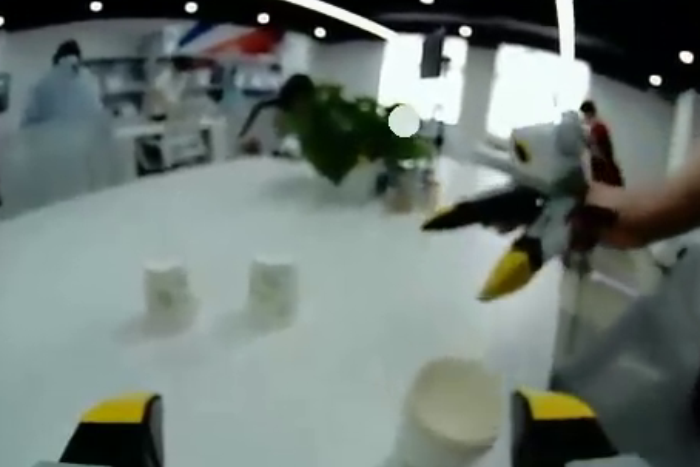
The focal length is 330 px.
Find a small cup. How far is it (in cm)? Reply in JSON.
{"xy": [272, 302], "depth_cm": 37.6}
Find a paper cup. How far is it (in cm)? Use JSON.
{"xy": [454, 406], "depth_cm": 18.3}
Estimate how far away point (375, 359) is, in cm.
35.2
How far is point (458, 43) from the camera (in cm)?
441.7
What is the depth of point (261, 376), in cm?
31.6
